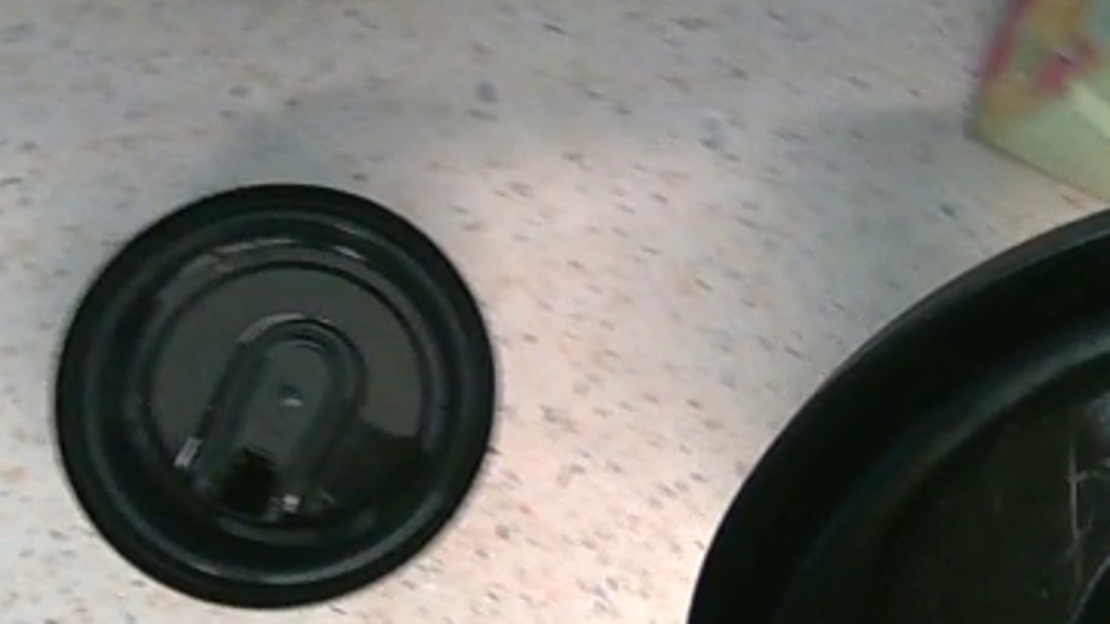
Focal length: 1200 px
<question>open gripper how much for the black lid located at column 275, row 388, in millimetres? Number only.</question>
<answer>90</answer>
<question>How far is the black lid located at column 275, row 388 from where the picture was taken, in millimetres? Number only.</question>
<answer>268</answer>
